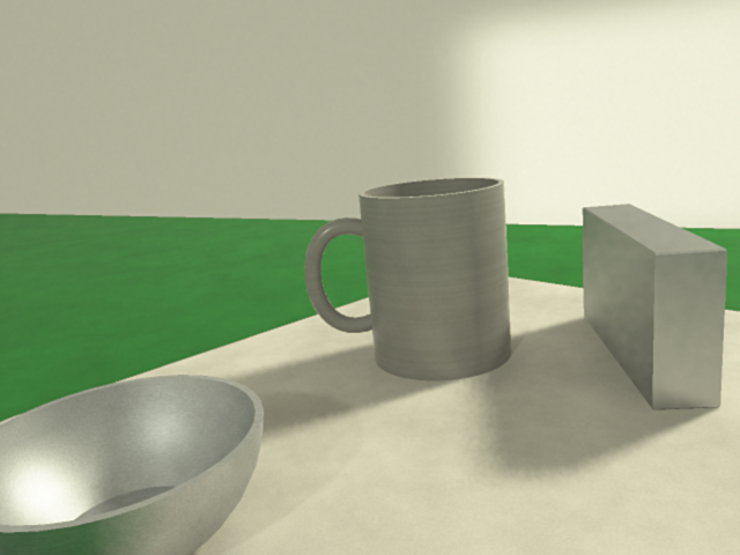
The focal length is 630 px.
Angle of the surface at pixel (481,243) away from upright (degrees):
0
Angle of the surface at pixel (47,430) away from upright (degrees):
15
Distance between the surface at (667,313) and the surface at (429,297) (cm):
12
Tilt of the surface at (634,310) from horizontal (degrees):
90
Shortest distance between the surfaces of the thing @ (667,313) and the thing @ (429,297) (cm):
5
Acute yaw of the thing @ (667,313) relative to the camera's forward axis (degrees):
7
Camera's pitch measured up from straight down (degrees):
76
